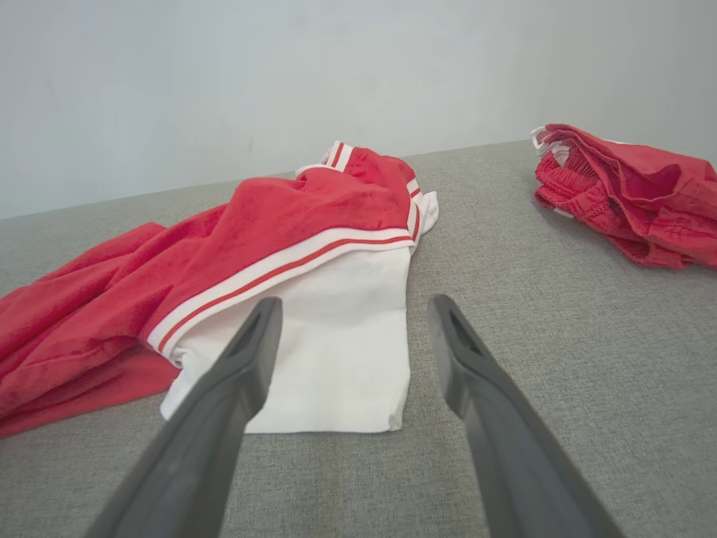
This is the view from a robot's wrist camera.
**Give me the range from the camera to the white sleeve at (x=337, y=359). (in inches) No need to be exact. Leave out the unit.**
8

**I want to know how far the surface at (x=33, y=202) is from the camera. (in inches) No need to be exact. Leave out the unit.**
25

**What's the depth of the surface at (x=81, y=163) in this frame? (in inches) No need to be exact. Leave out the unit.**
24

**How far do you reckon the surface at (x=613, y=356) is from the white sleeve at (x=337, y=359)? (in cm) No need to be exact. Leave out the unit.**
15

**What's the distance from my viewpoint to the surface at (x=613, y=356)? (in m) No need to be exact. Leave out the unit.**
0.18

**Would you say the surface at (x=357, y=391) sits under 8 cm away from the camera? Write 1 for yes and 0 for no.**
0

